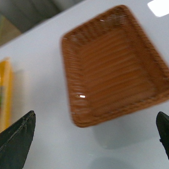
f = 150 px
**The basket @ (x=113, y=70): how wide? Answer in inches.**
9.1 in, roughly.

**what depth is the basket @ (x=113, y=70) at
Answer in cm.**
The depth is 42.1 cm.

